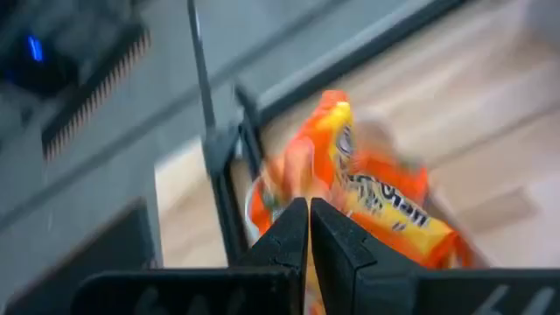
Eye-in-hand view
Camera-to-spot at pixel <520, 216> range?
0.8 feet
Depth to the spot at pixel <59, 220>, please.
7.3 feet
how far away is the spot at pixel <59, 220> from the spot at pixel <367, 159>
9.0 feet
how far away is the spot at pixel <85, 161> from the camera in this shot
7.6 feet
